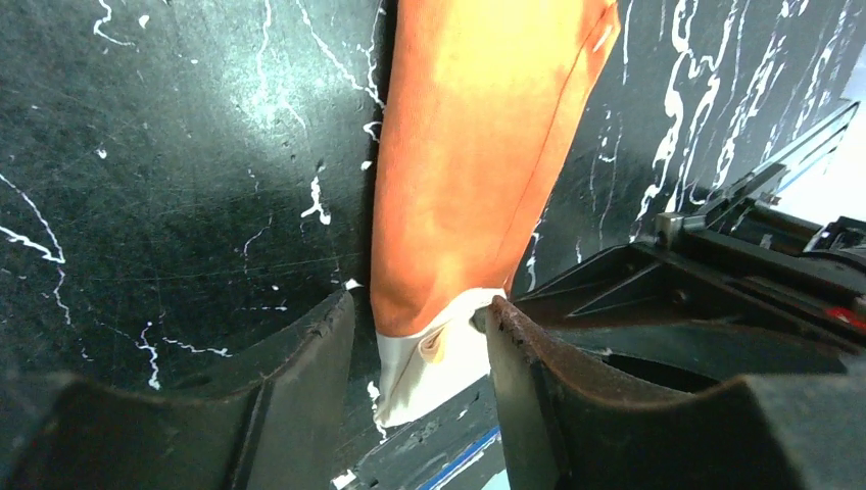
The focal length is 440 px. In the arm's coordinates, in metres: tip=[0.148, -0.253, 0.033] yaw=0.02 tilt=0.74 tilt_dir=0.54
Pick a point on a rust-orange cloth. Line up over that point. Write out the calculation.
Rust-orange cloth: pixel (500, 60)
Where the gripper would land: (402, 289)
Offset right in the image ~ 0.039 m
Offset up in the image ~ 0.071 m
Image right, in the arm's axes = (cos(yaw), sin(yaw)) = (cos(0.02), sin(0.02)) = (1.000, 0.020)
Image up, in the arm's axes = (-sin(yaw), cos(yaw)) = (-0.020, 1.000)
Move = offset right * image right + offset up * image up = 0.039 * (1.000, 0.020) + 0.071 * (-0.020, 1.000) = (0.038, 0.072) m
New position = tip + move = (0.148, -0.253) + (0.038, 0.072) = (0.186, -0.181) m
Length of the move = sqrt(0.038**2 + 0.072**2) = 0.081 m
Lined up before the move (within 0.02 m)? 0.081 >= 0.02, so no
